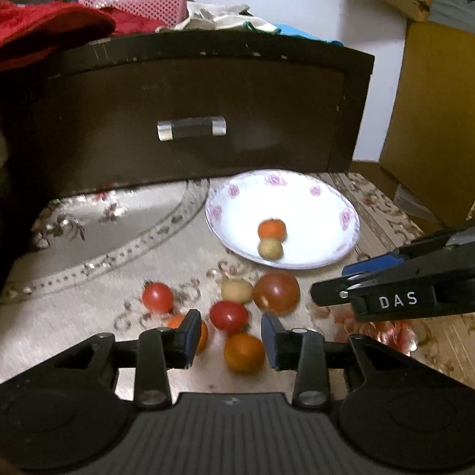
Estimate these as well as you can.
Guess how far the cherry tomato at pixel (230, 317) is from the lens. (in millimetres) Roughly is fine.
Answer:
218 mm
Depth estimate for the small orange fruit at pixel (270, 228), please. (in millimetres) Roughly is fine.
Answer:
284 mm
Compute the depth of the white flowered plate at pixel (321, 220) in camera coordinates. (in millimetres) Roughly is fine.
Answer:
330 mm
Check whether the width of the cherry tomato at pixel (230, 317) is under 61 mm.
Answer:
yes
